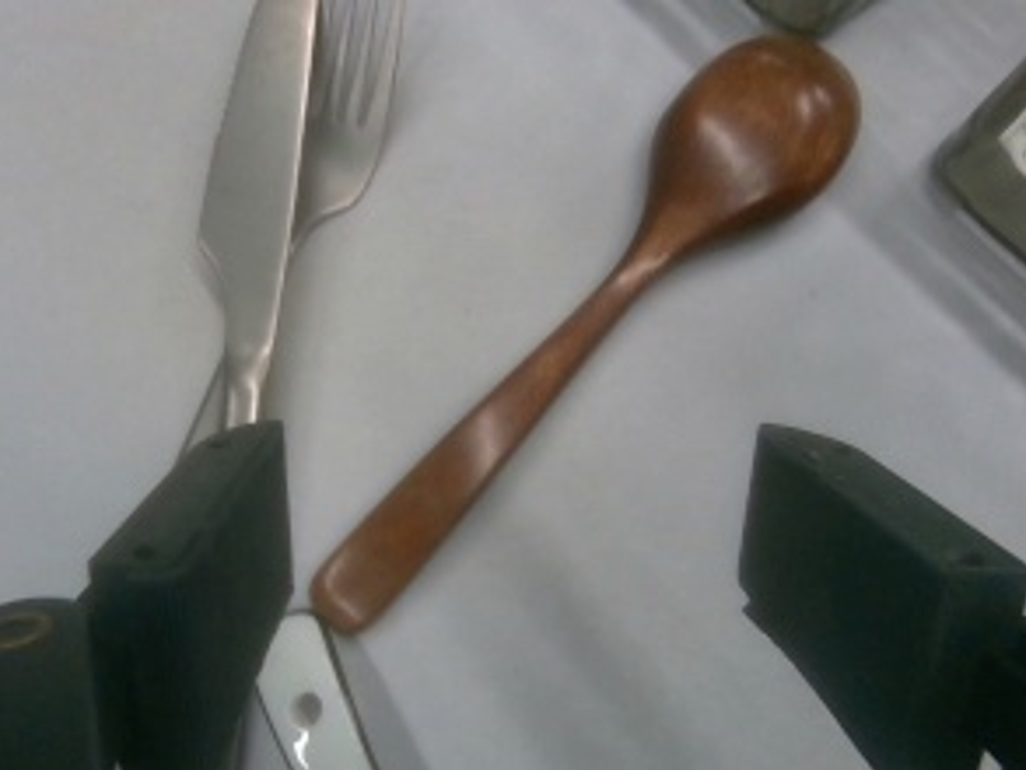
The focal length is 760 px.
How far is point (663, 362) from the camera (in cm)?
17.4
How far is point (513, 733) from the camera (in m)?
0.155
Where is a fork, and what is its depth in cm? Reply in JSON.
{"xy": [351, 78], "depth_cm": 18.8}
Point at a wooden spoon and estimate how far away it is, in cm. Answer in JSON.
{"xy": [754, 138], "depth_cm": 17.2}
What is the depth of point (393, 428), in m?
0.171
